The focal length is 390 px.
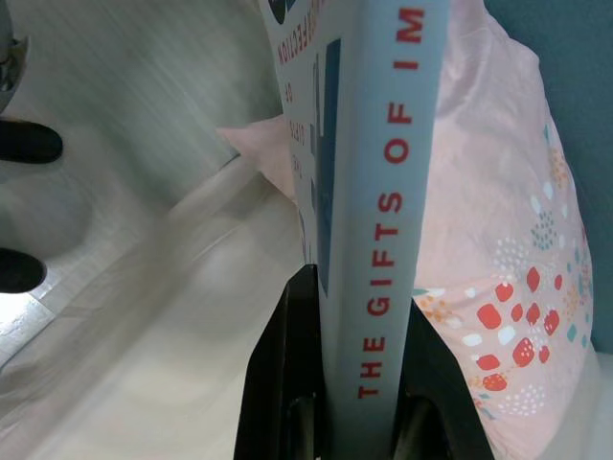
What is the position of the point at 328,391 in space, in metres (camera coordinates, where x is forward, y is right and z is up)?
(0.063, 0.004, -0.027)

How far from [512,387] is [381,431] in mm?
503

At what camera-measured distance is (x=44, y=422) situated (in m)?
0.288

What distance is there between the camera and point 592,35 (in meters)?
0.432

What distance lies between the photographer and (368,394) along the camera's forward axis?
62mm

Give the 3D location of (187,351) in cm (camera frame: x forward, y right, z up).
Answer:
(33.9, -10.3, -10.9)

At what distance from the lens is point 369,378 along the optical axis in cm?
6.1

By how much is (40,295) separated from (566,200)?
0.783m

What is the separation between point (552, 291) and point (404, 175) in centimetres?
50.8

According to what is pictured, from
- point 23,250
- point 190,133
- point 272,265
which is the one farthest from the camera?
point 190,133

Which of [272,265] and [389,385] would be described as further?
[272,265]

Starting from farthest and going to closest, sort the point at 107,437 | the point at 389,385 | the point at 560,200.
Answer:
the point at 560,200 > the point at 107,437 > the point at 389,385

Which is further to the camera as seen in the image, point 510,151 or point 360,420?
point 510,151

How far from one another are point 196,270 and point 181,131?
1.551 ft

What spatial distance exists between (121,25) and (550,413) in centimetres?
92.7

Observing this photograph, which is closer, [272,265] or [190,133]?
[272,265]

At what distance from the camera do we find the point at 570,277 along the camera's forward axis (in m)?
0.496

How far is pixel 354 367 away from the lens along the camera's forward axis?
0.060 metres

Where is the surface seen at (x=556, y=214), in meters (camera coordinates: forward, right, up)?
(0.475, 0.305, 0.014)

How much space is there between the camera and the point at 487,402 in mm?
496

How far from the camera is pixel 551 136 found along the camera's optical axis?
1.622ft

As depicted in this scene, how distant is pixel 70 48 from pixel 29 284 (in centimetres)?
40.3

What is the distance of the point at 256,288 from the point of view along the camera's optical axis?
1.262ft
